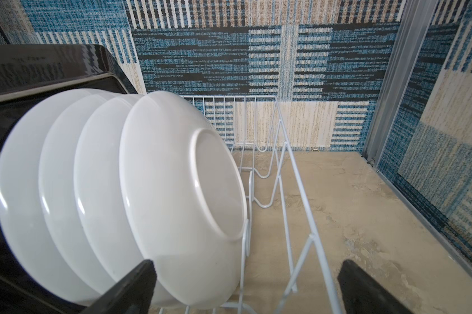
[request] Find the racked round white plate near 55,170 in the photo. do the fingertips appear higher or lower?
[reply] Lower
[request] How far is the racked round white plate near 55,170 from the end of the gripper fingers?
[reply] Approx. 5 inches
